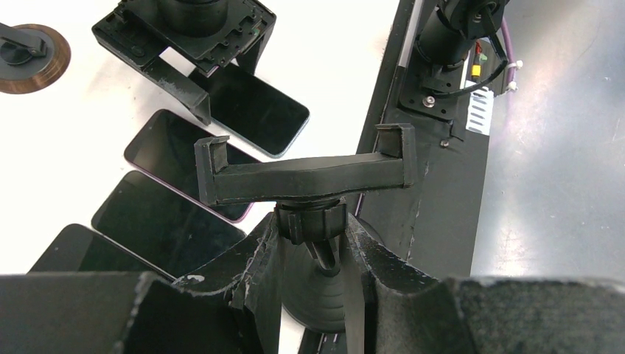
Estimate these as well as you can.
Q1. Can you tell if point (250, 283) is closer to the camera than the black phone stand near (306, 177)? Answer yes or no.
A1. Yes

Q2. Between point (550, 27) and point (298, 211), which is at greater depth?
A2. Point (550, 27)

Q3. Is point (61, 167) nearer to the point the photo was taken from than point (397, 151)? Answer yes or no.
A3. No

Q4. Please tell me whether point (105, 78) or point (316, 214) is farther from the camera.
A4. Point (105, 78)

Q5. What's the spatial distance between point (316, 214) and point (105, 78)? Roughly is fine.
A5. 38 centimeters

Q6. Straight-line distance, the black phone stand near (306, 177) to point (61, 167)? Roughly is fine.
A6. 35 centimeters

